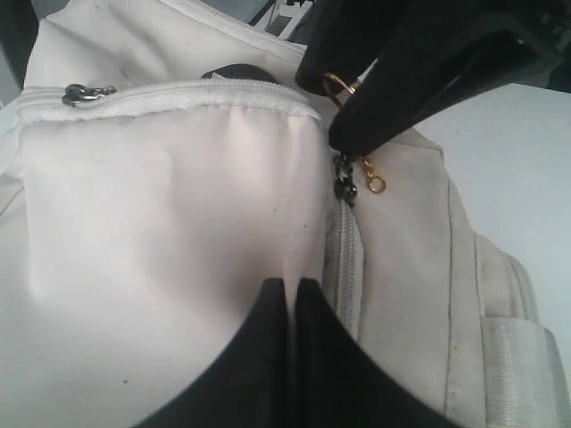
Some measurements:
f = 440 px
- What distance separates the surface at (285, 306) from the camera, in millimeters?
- That's 99 mm.
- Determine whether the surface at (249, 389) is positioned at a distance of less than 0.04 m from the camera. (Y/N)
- N
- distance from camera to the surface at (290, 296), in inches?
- Its depth is about 4.1 in.
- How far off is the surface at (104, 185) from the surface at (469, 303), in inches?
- Roughly 6.0 in in a straight line.
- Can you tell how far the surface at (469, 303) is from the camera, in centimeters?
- The camera is 17.1 cm from the surface at (469, 303).
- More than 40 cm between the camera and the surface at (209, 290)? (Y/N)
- N
